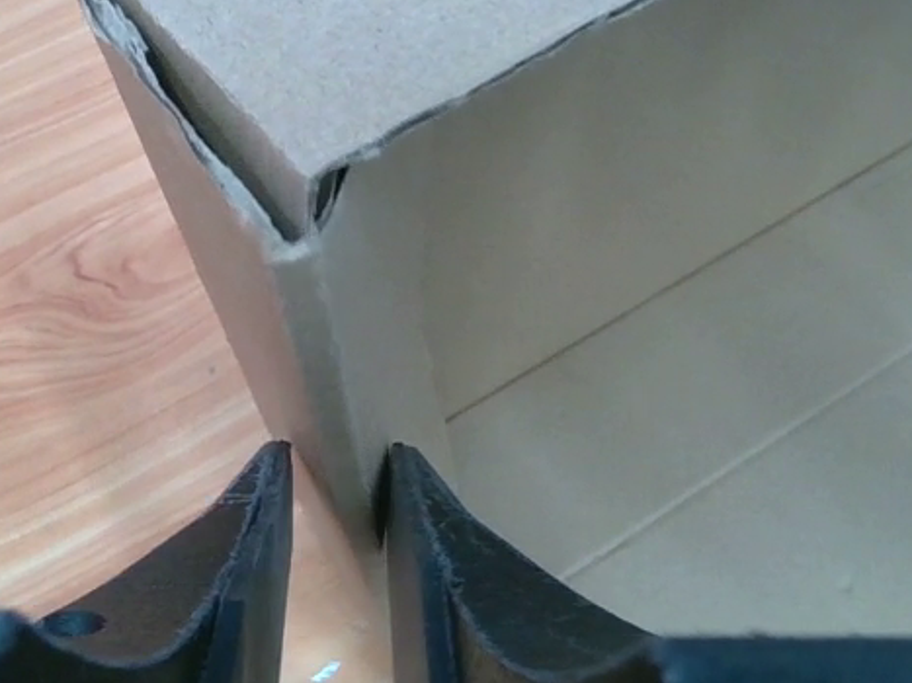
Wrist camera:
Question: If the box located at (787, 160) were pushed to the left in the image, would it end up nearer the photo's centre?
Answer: Yes.

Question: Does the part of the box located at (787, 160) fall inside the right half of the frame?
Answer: Yes.

